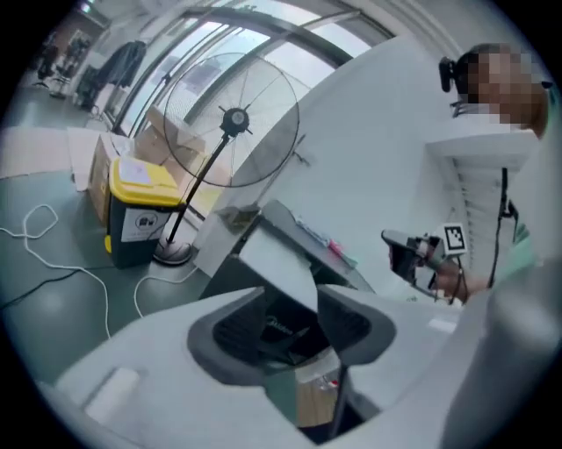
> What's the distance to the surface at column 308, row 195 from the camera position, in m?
1.03 metres
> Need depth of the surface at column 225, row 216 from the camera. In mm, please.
877 millimetres
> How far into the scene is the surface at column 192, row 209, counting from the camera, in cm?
123 centimetres
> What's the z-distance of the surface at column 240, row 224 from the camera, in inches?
34 inches
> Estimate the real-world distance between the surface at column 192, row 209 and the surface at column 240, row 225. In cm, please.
77 centimetres
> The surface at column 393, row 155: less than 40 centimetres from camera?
no
